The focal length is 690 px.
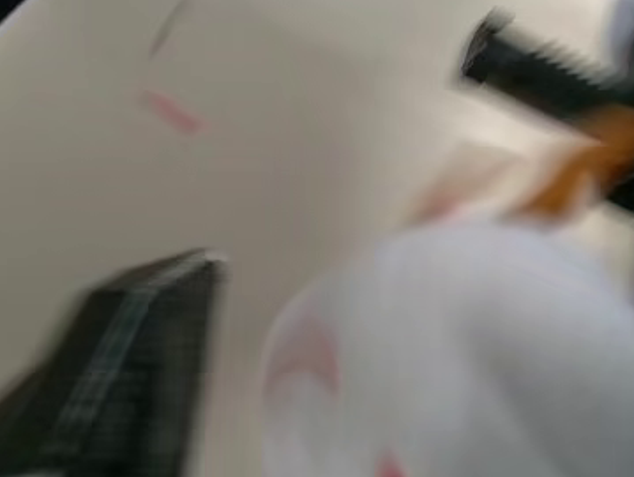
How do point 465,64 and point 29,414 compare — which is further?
point 465,64

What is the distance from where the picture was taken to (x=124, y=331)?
70mm

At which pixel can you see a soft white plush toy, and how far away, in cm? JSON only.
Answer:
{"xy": [490, 416], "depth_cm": 8.1}

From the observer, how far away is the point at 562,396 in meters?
0.079

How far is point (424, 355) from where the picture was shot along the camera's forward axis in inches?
3.48

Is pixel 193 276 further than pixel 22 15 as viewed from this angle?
No

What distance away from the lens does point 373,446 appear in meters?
0.090

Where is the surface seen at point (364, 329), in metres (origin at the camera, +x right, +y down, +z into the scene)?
(0.007, 0.013, 0.096)

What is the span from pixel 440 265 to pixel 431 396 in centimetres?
1.7

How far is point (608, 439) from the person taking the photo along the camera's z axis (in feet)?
0.252

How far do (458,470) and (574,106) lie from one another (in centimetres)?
7.5

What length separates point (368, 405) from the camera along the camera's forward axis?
0.092 m

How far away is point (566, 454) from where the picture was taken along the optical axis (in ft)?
0.255

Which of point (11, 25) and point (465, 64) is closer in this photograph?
point (465, 64)

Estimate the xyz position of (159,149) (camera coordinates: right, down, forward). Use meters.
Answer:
(-0.040, -0.023, 0.184)

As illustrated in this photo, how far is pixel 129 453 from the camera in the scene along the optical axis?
6.9 centimetres

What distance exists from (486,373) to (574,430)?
0.012 meters

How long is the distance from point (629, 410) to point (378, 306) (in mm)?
35
